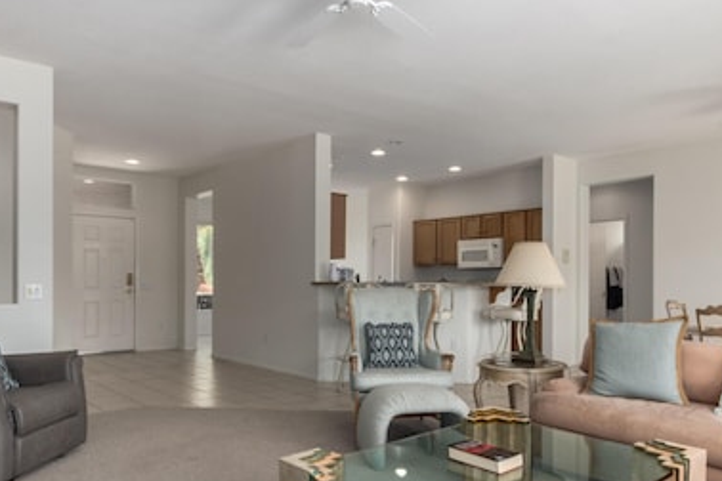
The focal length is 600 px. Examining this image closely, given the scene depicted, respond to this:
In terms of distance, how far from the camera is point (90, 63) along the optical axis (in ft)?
13.8

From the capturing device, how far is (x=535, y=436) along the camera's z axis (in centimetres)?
287

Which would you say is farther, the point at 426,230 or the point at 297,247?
the point at 426,230

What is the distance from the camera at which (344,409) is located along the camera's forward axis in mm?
5068

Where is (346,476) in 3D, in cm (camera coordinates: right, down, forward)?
(-6, 88, 223)

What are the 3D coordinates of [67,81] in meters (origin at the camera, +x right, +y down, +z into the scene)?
(-2.28, -1.24, 4.59)

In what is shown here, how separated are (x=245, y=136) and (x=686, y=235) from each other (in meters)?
4.96

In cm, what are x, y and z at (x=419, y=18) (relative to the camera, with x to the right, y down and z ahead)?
(33, -129, 347)

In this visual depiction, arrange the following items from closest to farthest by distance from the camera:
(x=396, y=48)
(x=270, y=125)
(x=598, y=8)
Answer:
(x=598, y=8)
(x=396, y=48)
(x=270, y=125)

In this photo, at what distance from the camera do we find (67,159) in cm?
628

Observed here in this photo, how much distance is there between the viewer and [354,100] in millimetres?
5162

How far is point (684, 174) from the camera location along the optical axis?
676 cm

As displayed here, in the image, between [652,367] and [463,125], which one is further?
[463,125]

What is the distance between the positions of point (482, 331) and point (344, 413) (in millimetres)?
2332

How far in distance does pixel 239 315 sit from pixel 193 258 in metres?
1.67

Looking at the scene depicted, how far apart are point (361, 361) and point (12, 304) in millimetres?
2559

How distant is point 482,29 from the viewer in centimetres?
363

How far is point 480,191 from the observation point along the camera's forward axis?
9156mm

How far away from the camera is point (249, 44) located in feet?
12.7

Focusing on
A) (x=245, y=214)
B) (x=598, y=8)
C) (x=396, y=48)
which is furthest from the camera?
(x=245, y=214)

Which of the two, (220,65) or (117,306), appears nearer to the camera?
(220,65)

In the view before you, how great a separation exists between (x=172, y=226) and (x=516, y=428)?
273 inches

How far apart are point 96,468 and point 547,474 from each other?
2534 mm
